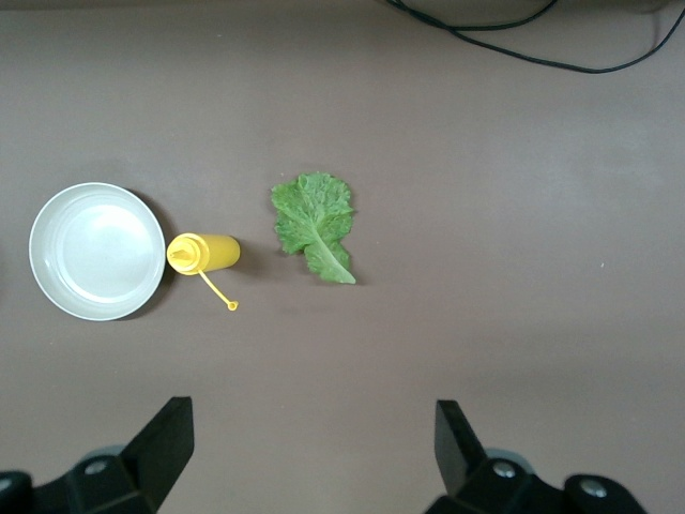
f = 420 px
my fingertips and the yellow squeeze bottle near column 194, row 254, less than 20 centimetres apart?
Nope
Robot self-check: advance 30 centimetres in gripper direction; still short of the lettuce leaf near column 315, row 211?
Yep
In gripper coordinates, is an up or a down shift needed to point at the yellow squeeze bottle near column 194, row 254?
Up
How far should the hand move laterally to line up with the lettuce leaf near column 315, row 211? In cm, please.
Left by 2.7 centimetres
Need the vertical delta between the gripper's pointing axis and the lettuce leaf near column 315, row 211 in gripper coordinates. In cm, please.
Up by 7.7 centimetres
